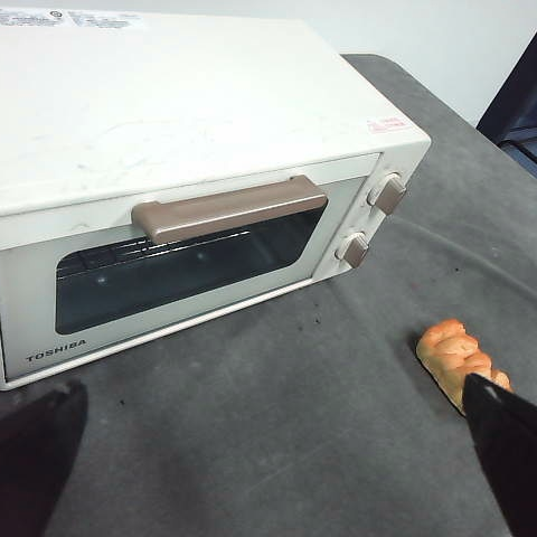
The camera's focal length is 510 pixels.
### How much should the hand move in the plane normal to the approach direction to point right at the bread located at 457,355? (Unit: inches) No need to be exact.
7 inches right and 7 inches down.

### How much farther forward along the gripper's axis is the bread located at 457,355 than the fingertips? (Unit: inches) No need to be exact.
~13 inches.

